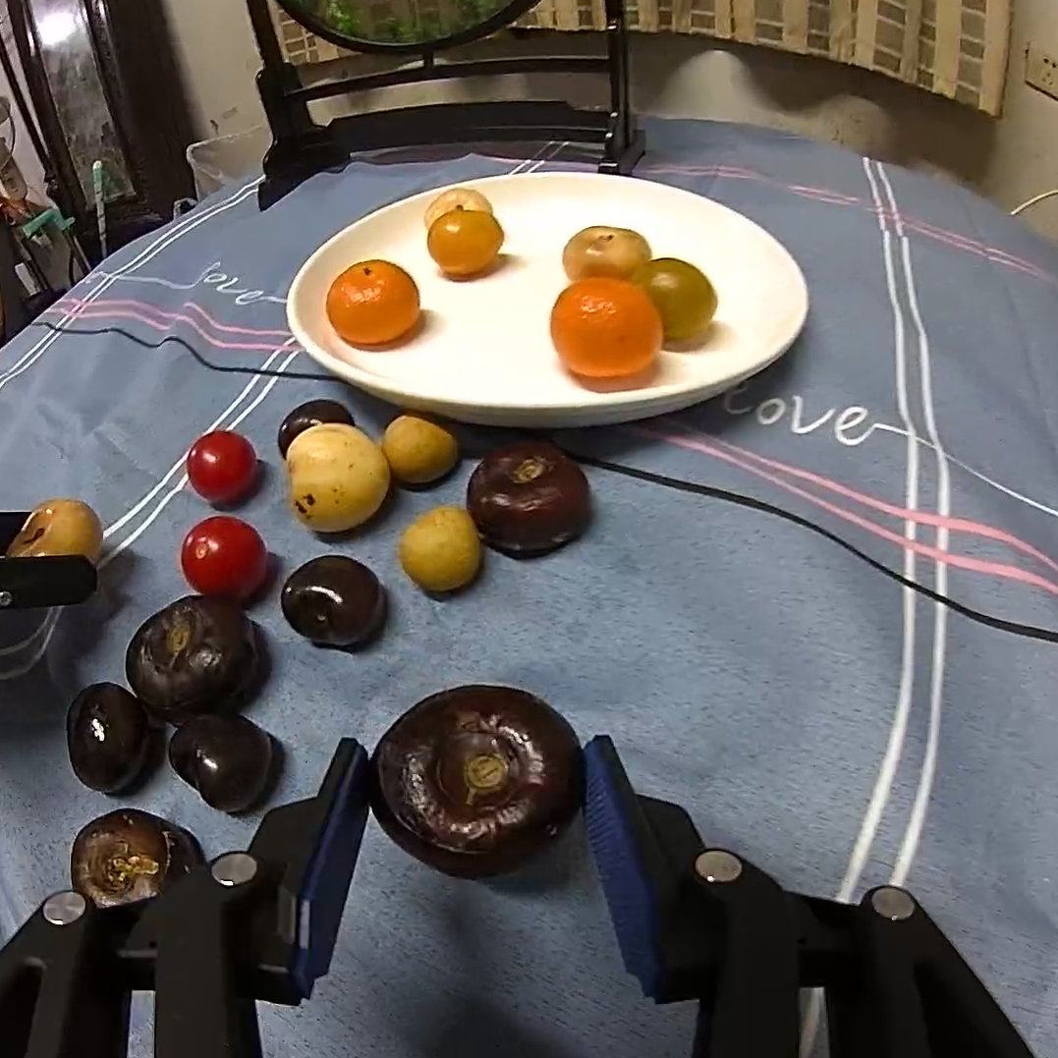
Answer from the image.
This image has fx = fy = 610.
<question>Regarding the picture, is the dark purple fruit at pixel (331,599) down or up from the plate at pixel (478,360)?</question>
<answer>down</answer>
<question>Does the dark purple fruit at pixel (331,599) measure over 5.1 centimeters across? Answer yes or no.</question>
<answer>no</answer>
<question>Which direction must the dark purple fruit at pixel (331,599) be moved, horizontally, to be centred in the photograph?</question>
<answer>right</answer>
